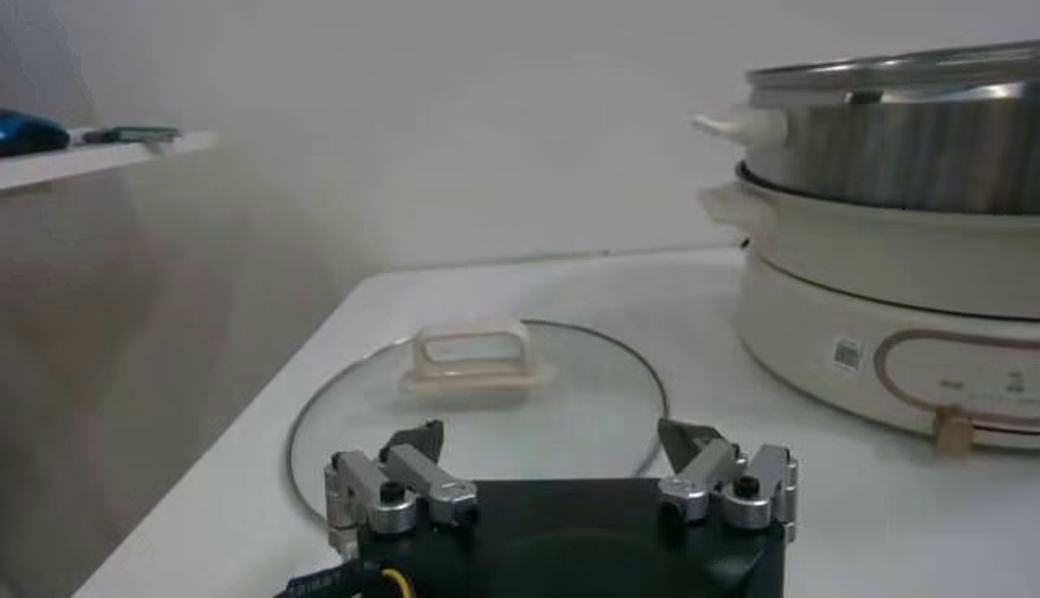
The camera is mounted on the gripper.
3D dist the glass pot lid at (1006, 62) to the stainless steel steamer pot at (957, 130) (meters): 0.031
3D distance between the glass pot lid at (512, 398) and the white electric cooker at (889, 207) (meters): 0.275
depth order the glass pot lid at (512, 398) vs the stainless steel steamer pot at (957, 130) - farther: glass pot lid
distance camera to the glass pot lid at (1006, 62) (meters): 0.241
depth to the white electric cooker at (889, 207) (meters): 0.287
